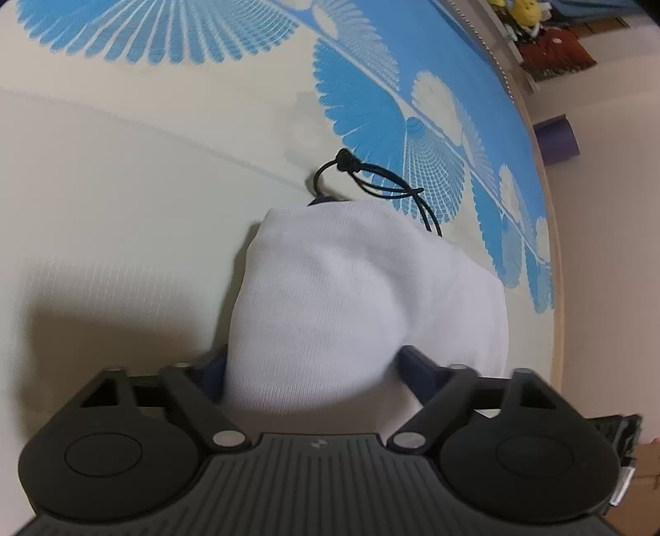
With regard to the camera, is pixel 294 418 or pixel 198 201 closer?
pixel 294 418

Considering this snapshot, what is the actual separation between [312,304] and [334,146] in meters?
0.15

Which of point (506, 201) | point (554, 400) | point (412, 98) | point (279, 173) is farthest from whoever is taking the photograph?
point (506, 201)

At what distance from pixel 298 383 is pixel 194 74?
7.69 inches

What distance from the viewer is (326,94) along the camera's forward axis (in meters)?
0.23

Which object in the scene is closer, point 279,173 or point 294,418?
point 294,418

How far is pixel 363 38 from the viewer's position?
29.6 centimetres

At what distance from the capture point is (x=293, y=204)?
0.20 m

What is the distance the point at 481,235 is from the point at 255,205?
0.36 metres

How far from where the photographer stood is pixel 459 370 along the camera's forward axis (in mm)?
96

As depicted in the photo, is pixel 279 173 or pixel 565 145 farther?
pixel 565 145

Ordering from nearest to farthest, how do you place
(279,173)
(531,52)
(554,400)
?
(554,400) < (279,173) < (531,52)

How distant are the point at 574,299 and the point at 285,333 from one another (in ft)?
4.66

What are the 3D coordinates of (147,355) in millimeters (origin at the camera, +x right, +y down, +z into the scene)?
(-85, 39, 129)

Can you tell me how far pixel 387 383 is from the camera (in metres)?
0.13

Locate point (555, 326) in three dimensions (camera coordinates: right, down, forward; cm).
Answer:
(73.3, 16.1, 75.4)

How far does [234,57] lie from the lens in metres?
0.18

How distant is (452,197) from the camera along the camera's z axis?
1.178ft

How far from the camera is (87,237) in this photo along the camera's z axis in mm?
114

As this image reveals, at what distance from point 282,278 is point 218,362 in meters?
0.05

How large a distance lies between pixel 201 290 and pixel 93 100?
129 millimetres

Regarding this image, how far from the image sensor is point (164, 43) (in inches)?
5.62

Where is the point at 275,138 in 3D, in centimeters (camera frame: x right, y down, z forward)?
(-3.2, -9.4, 19.5)
